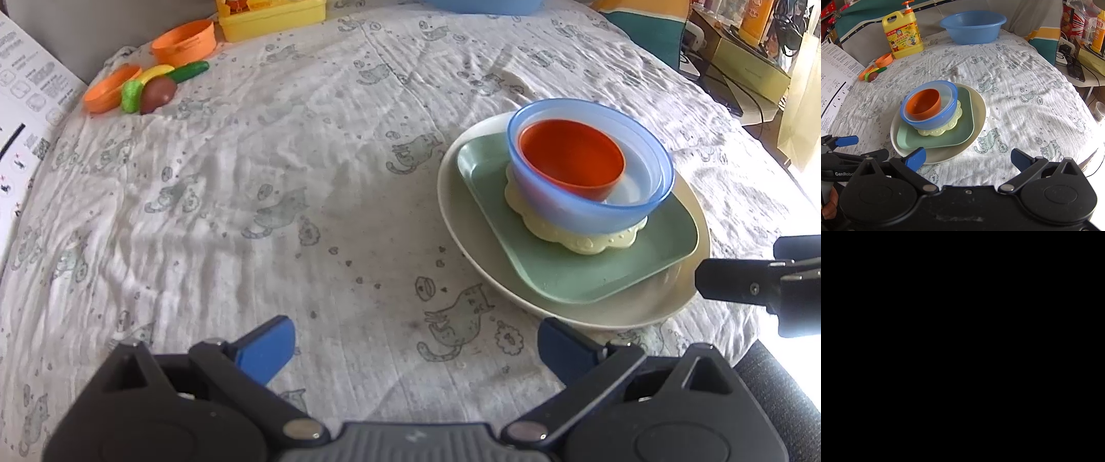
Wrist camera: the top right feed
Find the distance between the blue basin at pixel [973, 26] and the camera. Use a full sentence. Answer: The blue basin at pixel [973, 26] sits 14.3 in from the camera.
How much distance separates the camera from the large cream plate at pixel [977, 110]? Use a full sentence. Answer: Looking through the camera, the large cream plate at pixel [977, 110] is about 9.1 in away.
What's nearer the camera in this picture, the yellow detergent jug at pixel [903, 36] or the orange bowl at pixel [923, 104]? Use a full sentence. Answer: From the camera's viewpoint, the closer of the yellow detergent jug at pixel [903, 36] and the orange bowl at pixel [923, 104] is the orange bowl.
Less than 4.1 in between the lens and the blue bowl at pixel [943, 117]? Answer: No
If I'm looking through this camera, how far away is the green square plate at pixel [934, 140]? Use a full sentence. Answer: From where the picture was taken, the green square plate at pixel [934, 140] is about 8.3 in away.
